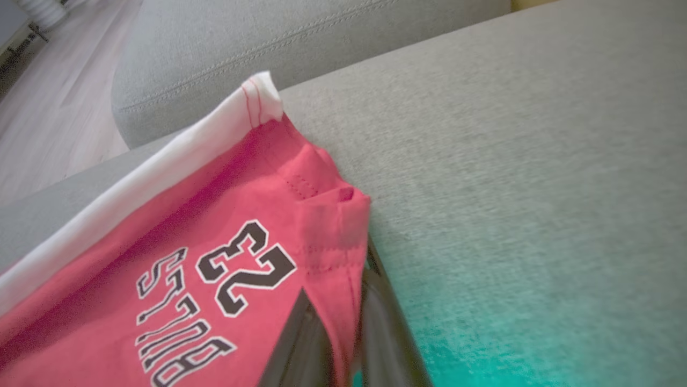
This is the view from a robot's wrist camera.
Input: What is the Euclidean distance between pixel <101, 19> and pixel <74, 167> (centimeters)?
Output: 158.6 cm
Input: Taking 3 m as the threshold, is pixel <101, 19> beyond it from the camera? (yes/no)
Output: no
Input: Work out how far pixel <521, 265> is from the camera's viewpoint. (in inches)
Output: 3.4 in
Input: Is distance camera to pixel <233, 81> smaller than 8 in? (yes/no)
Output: no
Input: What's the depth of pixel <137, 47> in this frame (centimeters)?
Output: 35.0 cm
